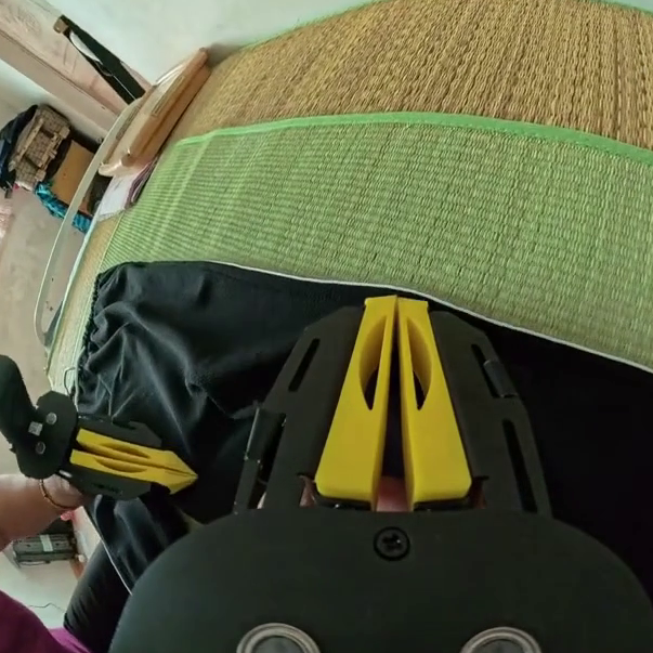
Estimate how far from the lens the surface at column 206, row 472 is. roughly 0.263 metres
Depth difference? the surface at column 290, row 52 vs. the surface at column 507, row 226. roughly 0.212 metres
Range to the surface at column 272, row 179? roughly 0.305 metres
